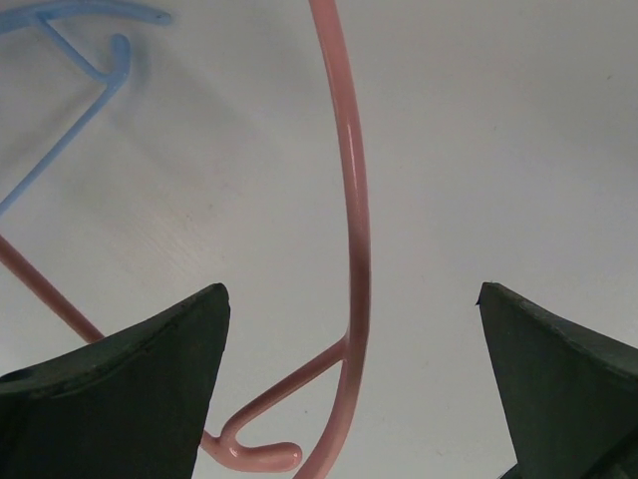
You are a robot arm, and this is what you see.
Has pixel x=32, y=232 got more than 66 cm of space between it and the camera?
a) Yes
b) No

b

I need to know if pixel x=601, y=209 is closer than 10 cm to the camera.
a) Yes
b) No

b

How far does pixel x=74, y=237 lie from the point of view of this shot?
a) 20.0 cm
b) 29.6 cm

b

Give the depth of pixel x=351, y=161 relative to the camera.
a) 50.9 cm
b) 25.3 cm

b

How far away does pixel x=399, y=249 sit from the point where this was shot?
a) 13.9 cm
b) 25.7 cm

b

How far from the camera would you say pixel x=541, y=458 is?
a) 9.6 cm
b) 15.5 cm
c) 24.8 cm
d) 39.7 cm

a

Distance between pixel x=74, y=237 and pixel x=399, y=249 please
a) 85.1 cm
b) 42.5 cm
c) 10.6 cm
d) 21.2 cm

d

